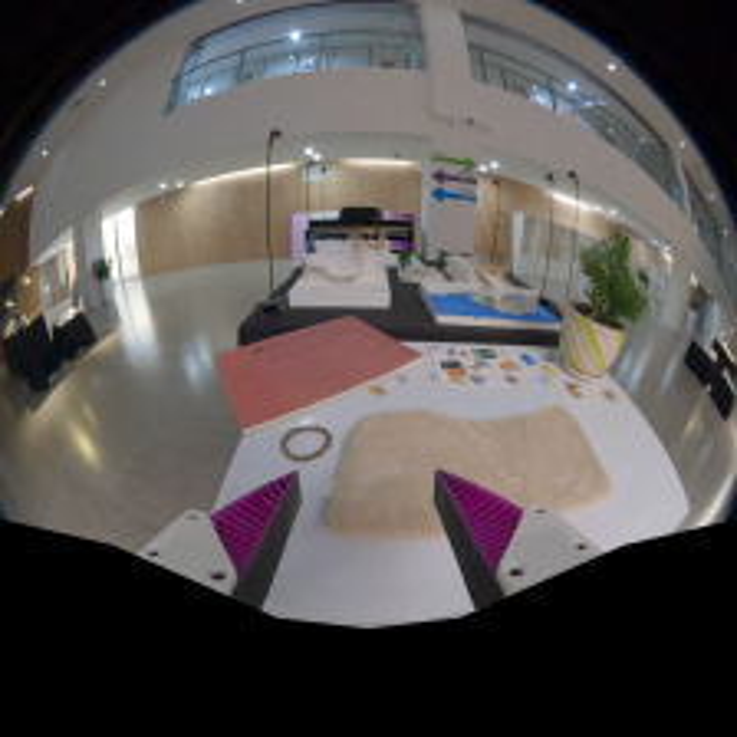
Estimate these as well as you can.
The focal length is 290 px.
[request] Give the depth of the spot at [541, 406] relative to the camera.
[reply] Approximately 47 cm.
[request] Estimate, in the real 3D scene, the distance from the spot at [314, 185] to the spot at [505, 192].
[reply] approx 369 cm
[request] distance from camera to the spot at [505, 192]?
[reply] It's 439 cm away.
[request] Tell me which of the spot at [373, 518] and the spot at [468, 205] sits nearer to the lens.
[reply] The spot at [373, 518] is closer.
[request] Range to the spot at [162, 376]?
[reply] 184 cm or so.
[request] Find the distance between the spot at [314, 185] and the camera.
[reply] Roughly 455 cm from the viewpoint.
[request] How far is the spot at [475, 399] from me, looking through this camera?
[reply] Depth: 49 cm.
